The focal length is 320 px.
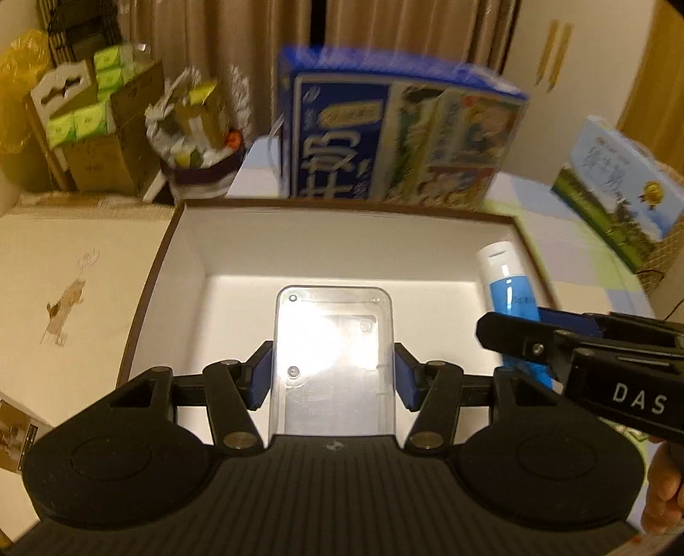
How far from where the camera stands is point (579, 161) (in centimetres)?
48.2

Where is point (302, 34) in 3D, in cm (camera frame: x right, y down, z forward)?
(-14.1, -97.8, 104.9)

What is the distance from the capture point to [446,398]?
7.7 centimetres

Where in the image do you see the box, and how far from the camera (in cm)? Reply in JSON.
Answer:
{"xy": [428, 252], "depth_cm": 33.6}

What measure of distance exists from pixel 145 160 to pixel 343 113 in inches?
37.35

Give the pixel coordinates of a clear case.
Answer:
[334,355]

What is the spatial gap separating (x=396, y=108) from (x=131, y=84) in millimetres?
926

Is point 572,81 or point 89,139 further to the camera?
point 89,139

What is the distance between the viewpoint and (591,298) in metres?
0.392

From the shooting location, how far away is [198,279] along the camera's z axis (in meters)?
0.324

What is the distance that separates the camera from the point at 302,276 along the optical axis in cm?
36.2

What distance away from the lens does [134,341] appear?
0.603 feet

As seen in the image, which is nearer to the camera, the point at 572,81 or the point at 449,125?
the point at 449,125

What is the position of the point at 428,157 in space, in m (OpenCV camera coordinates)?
(0.105, -0.127, 0.332)

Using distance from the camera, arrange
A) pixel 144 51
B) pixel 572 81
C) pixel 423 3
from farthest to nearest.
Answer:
pixel 423 3 > pixel 144 51 > pixel 572 81

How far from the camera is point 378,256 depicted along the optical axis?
1.111ft

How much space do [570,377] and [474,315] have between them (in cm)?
28.2

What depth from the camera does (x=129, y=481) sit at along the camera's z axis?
0.130ft

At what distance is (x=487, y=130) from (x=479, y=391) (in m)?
0.330
